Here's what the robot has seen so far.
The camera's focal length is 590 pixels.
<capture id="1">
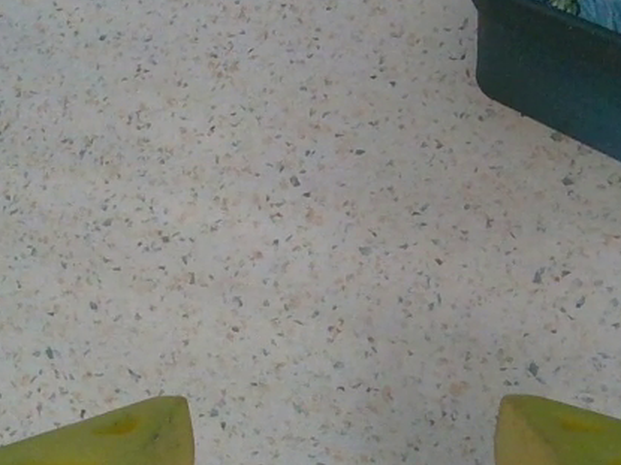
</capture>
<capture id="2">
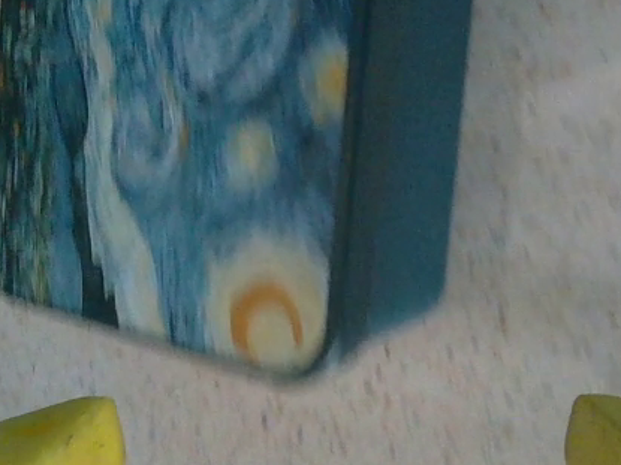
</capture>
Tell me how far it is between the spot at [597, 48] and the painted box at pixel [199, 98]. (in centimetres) 11.2
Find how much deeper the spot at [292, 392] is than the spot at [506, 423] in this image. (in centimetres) 4.1
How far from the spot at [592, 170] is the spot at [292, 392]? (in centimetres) 12.9
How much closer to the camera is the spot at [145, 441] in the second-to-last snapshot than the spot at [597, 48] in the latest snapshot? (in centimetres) 8.3
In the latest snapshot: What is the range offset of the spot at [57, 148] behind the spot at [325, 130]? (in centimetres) 4.6
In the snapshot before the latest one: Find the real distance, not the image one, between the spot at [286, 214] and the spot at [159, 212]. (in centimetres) 5.6
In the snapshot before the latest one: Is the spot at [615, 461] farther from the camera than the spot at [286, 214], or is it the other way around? spot at [286, 214]
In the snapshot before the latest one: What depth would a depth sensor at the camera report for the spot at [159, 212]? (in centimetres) 24.7
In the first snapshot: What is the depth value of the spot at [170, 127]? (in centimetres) 25.4
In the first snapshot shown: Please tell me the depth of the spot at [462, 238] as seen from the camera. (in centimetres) 21.3
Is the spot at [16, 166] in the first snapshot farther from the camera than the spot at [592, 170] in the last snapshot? Yes.
